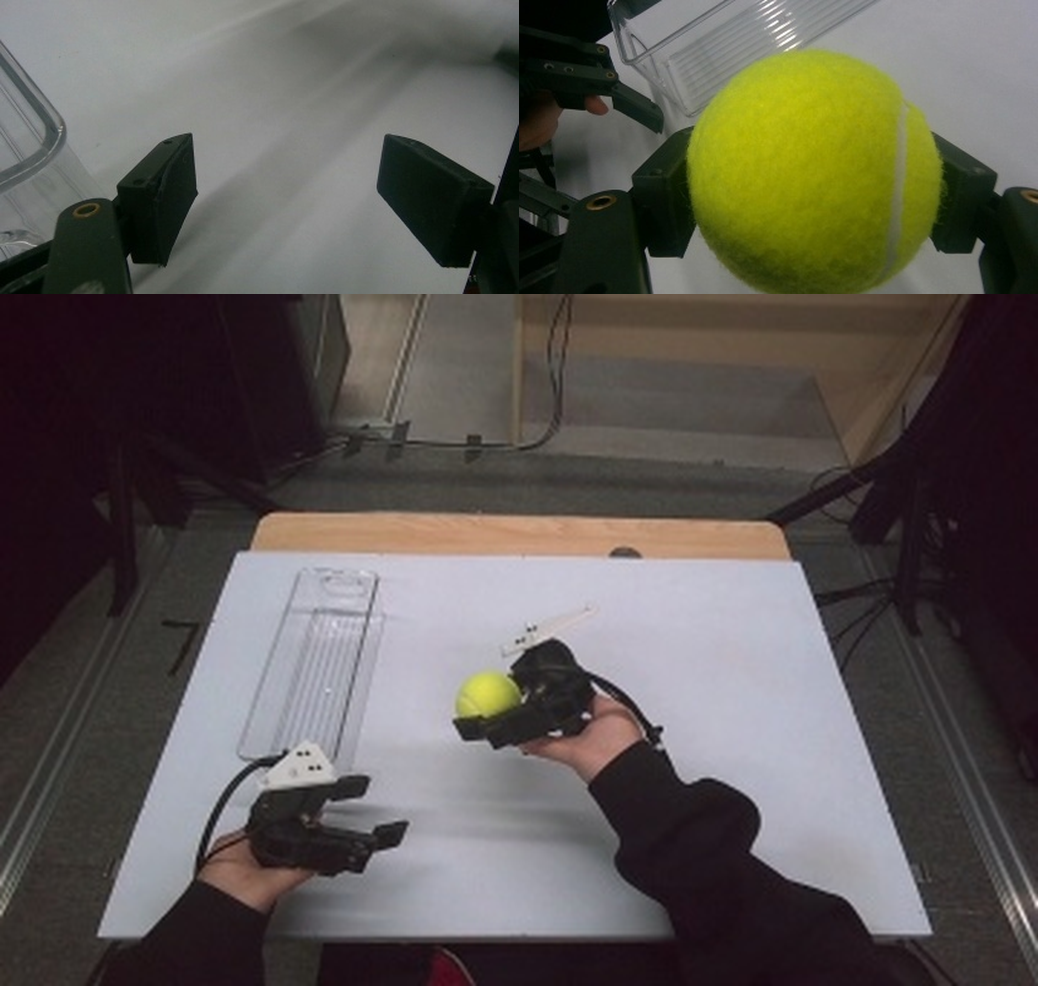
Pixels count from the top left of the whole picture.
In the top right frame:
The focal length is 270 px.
How far is the spot at column 560, row 93 from the yellow tennis ball at column 811, row 172? Measure in centimetres.

approximately 20.9 centimeters

Which is at less depth: the yellow tennis ball at column 811, row 172 or the spot at column 689, row 93?

the yellow tennis ball at column 811, row 172

Estimate the camera's range to the spot at column 617, row 123. Measure in centimetres.

approximately 27.8 centimeters

From the camera, how far is the spot at column 1005, row 25? Measure in centimetres.

approximately 19.4 centimeters

